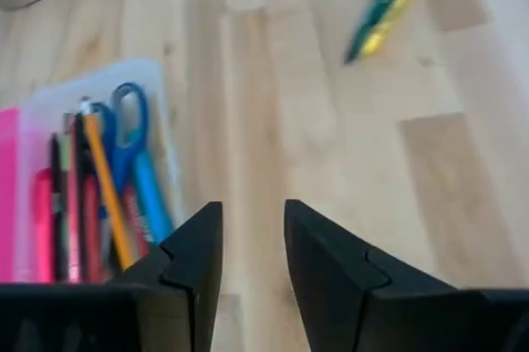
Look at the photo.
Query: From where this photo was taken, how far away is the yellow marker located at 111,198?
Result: The yellow marker located at 111,198 lies at roughly 0.274 metres from the camera.
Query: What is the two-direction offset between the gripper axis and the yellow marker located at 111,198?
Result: The alignment correction needed for the yellow marker located at 111,198 in the gripper's frame is 0.096 metres to the left and 0.068 metres down.
